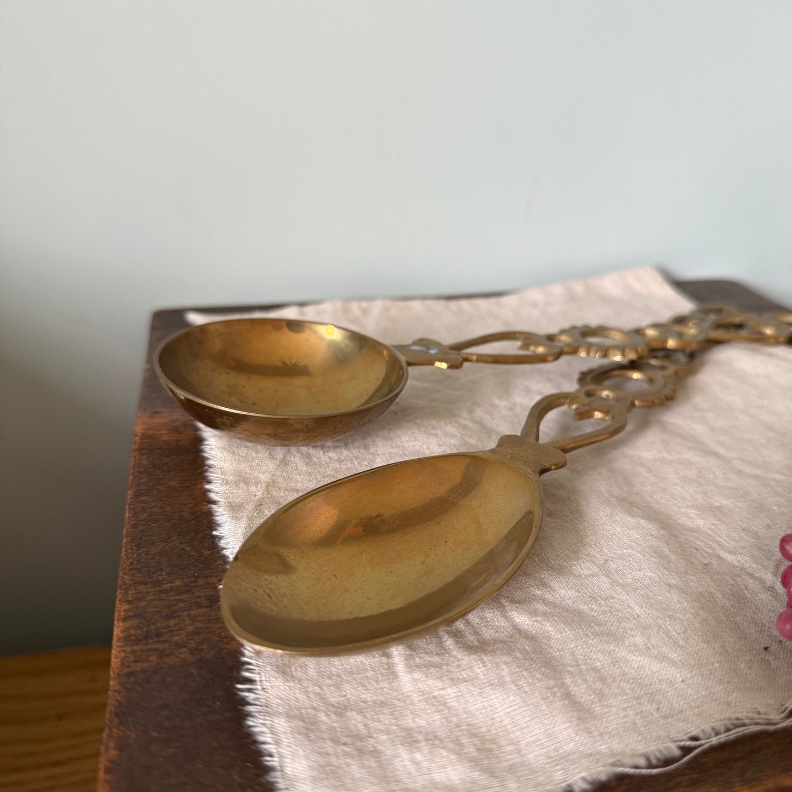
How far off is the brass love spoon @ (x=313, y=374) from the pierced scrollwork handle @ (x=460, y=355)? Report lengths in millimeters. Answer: roughly 40 mm
